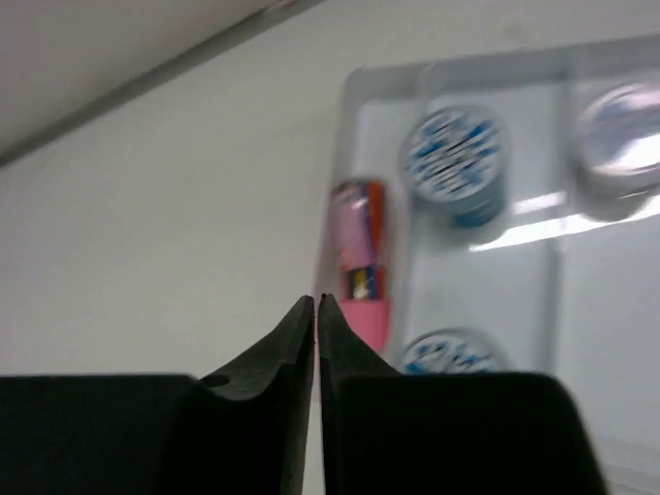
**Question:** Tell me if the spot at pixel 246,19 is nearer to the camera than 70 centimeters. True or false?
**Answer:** true

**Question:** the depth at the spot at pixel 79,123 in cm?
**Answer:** 57.6

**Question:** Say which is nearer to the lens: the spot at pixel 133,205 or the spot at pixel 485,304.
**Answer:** spot at pixel 485,304

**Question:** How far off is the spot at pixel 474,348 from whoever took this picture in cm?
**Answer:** 22.6

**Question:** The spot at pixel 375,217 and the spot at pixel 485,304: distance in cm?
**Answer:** 10.1

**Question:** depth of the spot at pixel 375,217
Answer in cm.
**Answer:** 30.3

